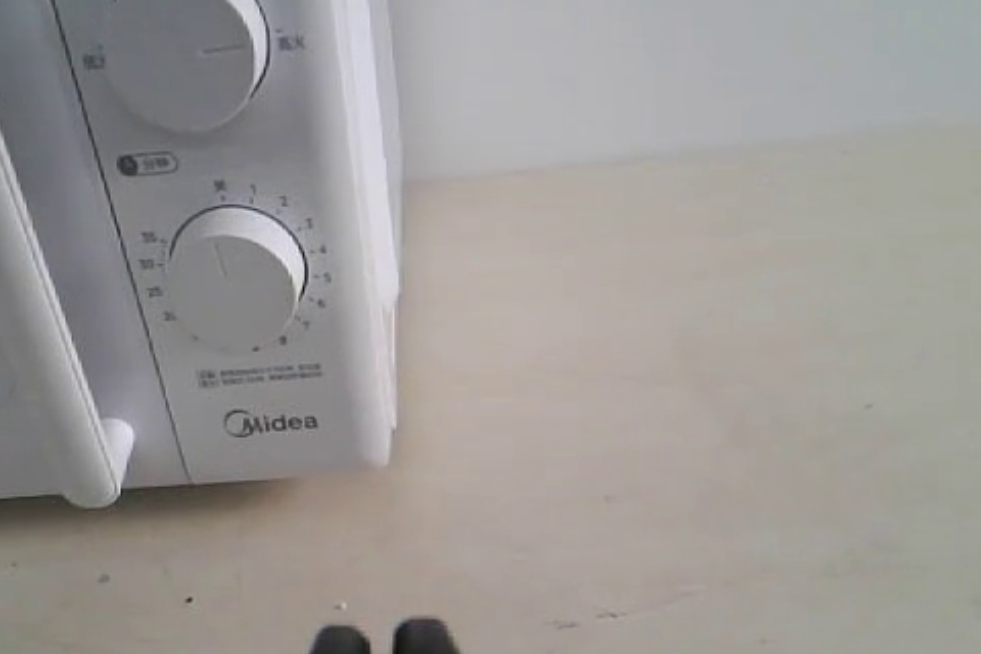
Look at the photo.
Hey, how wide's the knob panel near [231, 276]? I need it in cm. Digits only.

4.5

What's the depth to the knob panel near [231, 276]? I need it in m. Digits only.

0.328

